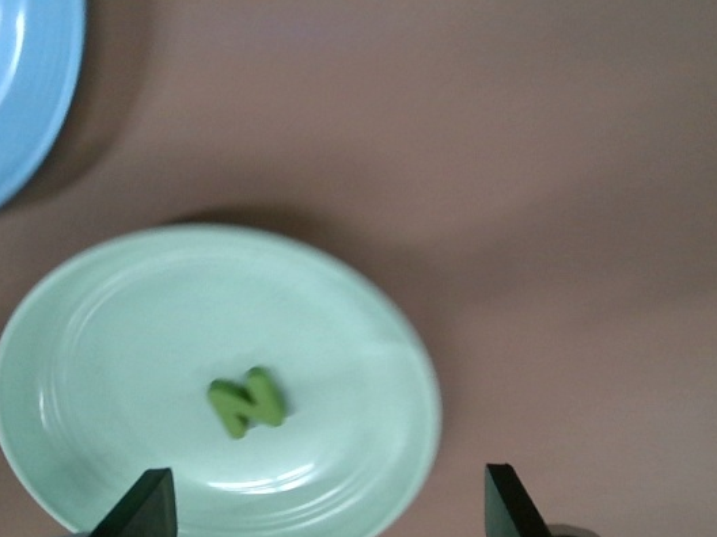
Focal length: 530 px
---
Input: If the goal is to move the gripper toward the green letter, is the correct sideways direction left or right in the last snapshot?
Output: Left.
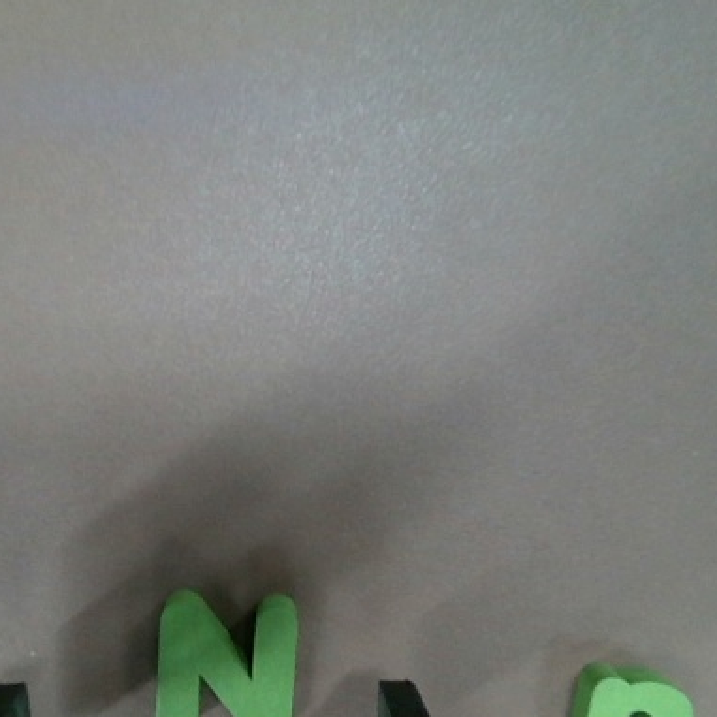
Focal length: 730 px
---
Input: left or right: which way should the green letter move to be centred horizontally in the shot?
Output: Right.
